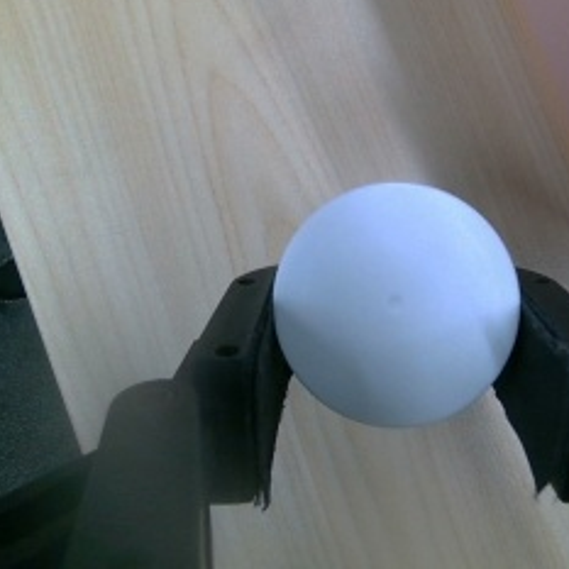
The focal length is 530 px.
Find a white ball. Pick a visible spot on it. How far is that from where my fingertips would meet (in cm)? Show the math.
Where the fingertips would meet: pixel (383, 306), depth ≈ 11.2 cm
White ball: pixel (396, 299), depth ≈ 7.1 cm
Forward = object depth - fingertip depth = 7.1 - 11.2 = -4.1 cm
Right of the fingertips ≈ -0.1 cm
Down from the fingertips ≈ -0.3 cm
Distance = √(forward² + right² + down²) = √((-4.1)² + (-0.1)² + (-0.3)²) = 4.1 cm
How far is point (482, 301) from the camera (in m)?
0.073
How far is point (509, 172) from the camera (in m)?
0.140
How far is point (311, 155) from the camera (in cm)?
14.3
